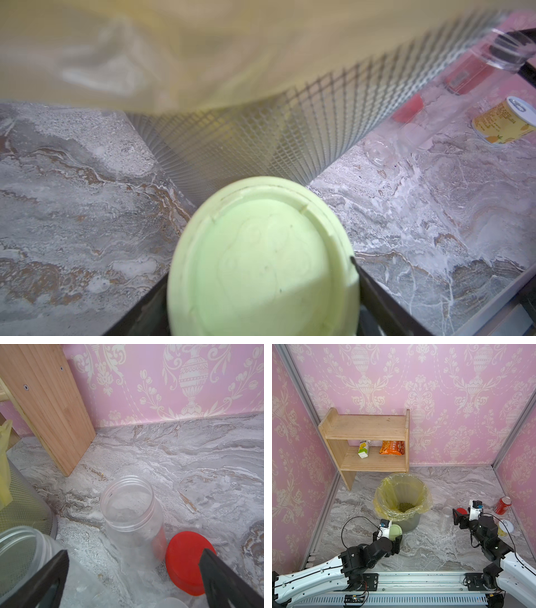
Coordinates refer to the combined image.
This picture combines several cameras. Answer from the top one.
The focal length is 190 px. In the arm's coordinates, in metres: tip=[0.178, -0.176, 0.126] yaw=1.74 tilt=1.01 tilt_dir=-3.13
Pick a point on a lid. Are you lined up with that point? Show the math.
Lid: pixel (261, 255)
Spot straight below the gripper: (265, 271)
Gap right in the picture ≈ -0.007 m
Gap up in the picture ≈ 0.004 m
Picture right, in the arm's axes = (cos(yaw), sin(yaw)) = (cos(1.74), sin(1.74)) = (-0.168, 0.986)
Picture up, in the arm's axes = (-sin(yaw), cos(yaw)) = (-0.986, -0.168)
Move = gap right * picture right + gap up * picture up = -0.007 * (-0.168, 0.986) + 0.004 * (-0.986, -0.168) = (-0.003, -0.008) m
Target = tip + move = (0.178, -0.176) + (-0.003, -0.008) = (0.175, -0.184) m
Distance to move = sqrt((-0.003)^2 + (-0.008)^2) = 0.009 m
Lined up (within 0.02 m)? 0.009 < 0.02, so yes
